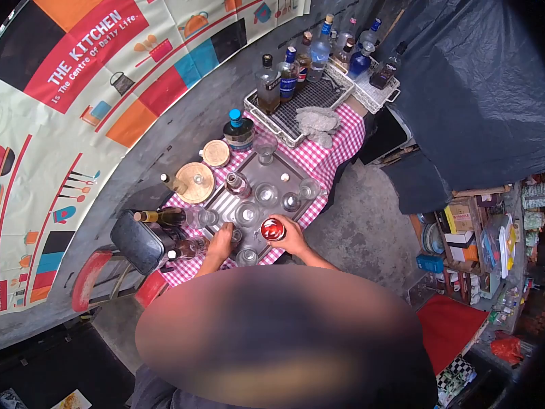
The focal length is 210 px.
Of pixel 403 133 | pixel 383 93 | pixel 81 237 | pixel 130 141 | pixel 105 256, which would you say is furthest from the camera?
pixel 403 133

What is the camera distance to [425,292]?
61.14 inches

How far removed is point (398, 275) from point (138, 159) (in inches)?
81.19

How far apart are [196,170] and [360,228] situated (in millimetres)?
1344

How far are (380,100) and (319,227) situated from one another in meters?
0.995

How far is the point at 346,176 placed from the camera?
1.585 m

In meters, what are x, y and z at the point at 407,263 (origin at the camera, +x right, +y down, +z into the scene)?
(1.287, 0.560, 1.617)

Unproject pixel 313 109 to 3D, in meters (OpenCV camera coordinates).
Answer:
(0.151, -0.335, 0.684)

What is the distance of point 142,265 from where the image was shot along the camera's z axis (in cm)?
53.1

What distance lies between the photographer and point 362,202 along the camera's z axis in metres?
1.605

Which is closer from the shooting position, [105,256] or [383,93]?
[105,256]

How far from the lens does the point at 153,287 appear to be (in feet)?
3.324

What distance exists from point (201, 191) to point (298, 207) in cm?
37.7

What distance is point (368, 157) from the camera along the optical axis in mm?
1487

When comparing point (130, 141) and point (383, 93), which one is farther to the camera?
point (383, 93)

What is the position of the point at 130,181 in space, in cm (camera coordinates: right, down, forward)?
(-42.9, -6.9, 52.8)

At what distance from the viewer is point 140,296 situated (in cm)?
101.0

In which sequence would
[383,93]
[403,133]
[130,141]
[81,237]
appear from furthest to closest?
[403,133]
[383,93]
[81,237]
[130,141]

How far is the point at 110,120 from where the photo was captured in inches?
12.22

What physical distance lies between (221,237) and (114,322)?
180.5cm

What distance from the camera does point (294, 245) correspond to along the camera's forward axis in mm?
640

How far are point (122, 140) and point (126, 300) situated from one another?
1.656m

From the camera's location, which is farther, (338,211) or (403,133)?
(338,211)
